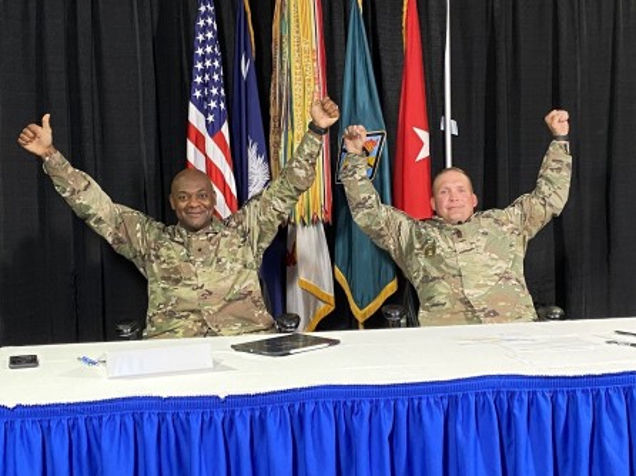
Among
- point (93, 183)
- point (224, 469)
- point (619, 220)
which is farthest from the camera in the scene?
point (619, 220)

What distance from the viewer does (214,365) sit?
2.07 metres

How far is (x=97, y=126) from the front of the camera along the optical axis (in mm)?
3662

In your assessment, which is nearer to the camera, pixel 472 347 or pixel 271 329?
pixel 472 347

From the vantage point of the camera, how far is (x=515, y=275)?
11.1ft

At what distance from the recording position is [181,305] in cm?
332

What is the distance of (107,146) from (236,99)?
588 millimetres

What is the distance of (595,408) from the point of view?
1875 mm

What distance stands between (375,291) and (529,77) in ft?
4.56

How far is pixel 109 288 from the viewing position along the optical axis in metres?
3.67

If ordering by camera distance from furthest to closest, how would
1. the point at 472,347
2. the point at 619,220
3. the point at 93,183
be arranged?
the point at 619,220, the point at 93,183, the point at 472,347

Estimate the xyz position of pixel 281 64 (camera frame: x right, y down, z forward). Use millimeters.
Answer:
(-157, -749, 3748)

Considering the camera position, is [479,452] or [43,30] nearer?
[479,452]

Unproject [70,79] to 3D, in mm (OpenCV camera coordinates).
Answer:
(-1039, -667, 3648)

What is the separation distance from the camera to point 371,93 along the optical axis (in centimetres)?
392

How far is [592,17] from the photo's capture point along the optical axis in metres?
4.38

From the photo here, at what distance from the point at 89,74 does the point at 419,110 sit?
1477 millimetres

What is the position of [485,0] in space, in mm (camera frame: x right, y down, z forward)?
(828, -1173, 4273)

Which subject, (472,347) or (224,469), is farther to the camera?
(472,347)

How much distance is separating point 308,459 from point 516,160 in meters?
2.83

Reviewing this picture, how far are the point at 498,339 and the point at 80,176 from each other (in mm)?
1755

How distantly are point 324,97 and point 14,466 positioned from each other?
86.9 inches

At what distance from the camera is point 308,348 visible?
7.30ft
